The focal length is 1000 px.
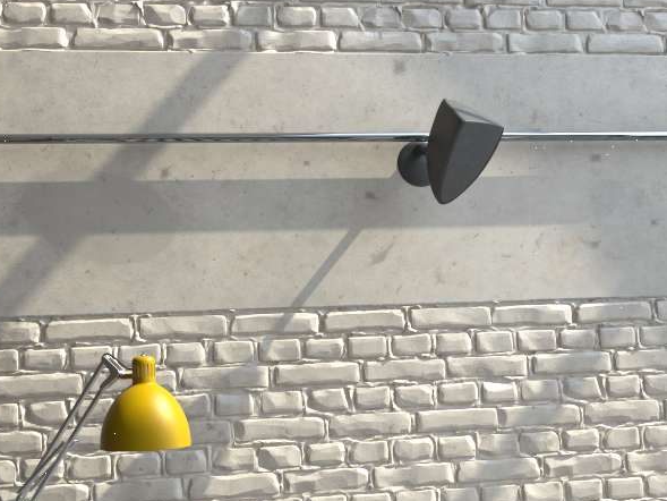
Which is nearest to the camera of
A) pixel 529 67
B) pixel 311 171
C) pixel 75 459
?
pixel 75 459

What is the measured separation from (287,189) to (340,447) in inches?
30.7

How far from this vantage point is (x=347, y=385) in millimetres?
2998

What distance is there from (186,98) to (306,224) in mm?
523

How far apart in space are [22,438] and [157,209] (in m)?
0.76

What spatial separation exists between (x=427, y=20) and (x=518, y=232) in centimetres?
72

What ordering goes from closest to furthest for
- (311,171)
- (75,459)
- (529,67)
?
(75,459) → (311,171) → (529,67)

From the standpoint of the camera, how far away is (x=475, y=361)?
3.09m

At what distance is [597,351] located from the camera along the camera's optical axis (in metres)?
3.19

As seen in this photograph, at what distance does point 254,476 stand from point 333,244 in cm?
72

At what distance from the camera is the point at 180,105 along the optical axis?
296 cm

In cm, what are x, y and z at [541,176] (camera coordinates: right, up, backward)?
(65, 23, -320)

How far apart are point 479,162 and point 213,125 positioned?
0.79 m

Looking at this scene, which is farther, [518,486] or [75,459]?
[518,486]

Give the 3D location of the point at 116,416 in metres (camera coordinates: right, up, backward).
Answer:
(-0.47, -0.36, -2.12)

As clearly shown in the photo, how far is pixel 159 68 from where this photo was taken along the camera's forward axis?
2961mm

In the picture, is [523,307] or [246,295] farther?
[523,307]

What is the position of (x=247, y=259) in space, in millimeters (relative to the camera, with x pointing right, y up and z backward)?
(-256, -25, -2964)

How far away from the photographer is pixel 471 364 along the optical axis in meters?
3.09

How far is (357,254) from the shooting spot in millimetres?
3042

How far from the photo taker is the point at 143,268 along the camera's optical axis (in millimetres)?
2890

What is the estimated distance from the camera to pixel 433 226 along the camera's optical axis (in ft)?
10.2

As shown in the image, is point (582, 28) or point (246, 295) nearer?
point (246, 295)
